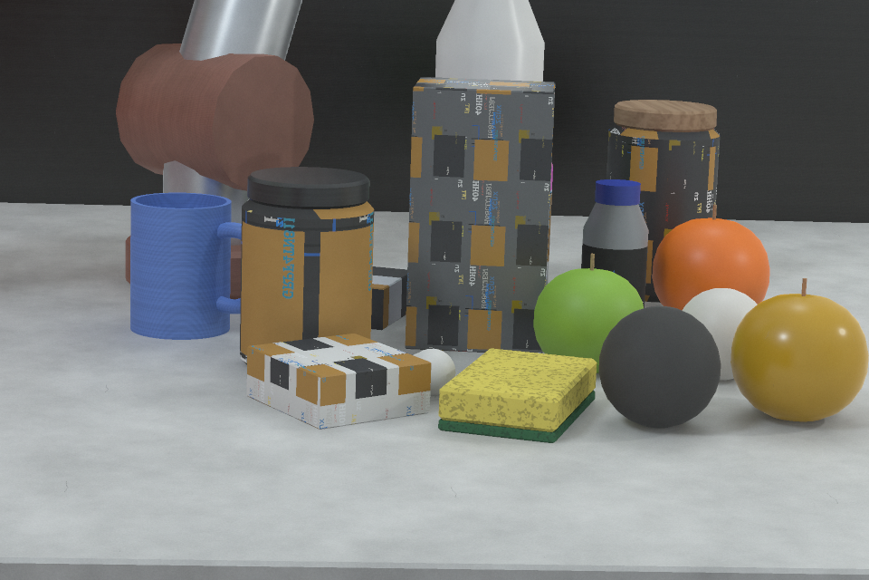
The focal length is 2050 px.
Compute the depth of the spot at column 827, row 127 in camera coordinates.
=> 6.1 ft.
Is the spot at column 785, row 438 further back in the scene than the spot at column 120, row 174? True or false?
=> False.
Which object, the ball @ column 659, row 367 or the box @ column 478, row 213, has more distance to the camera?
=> The box.
